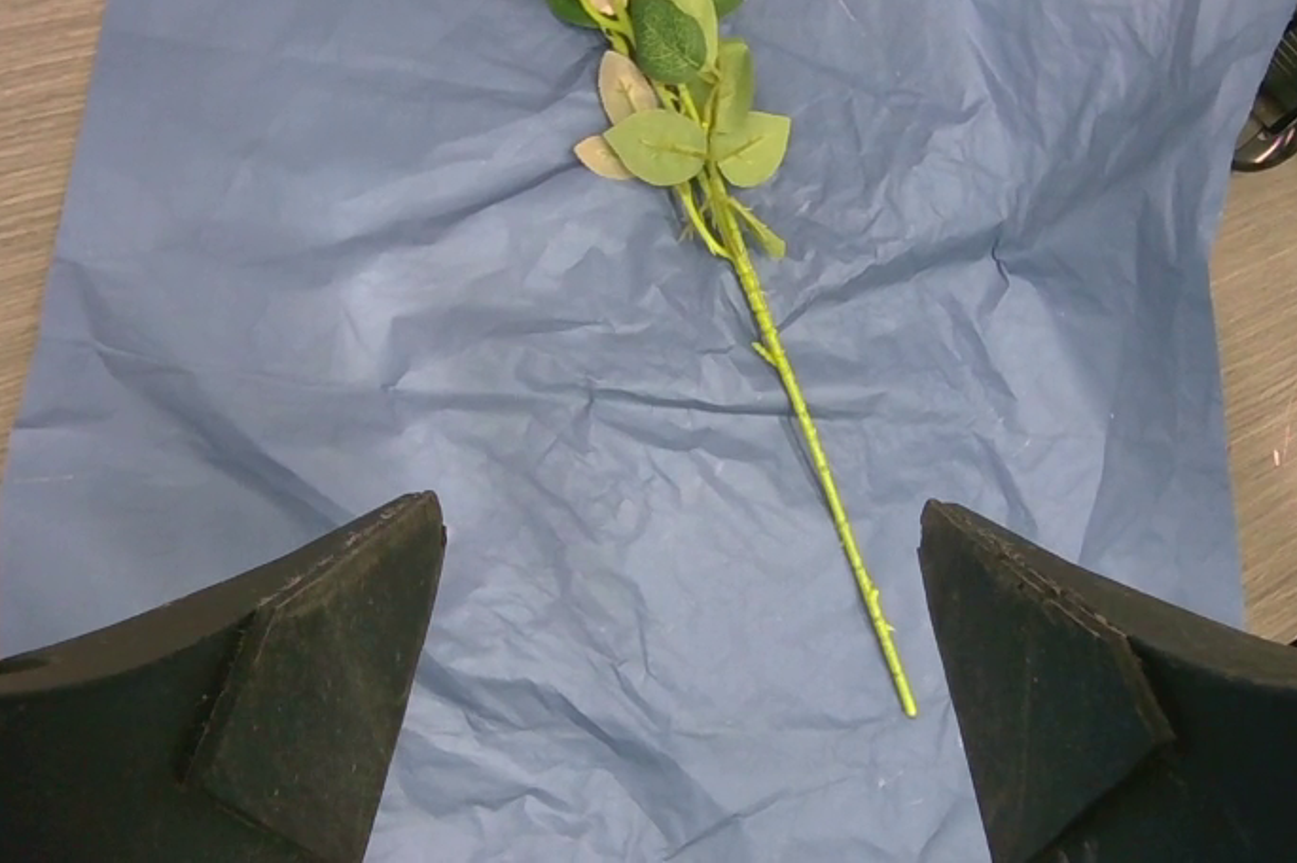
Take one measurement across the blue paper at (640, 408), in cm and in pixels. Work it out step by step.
True size ≈ 54.4 cm
Endpoints: (23, 408), (1222, 408)
Size in pixels = 1222 − 23 = 1199 px
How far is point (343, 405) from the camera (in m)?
0.320
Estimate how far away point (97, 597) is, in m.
0.290
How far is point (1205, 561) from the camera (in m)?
0.429
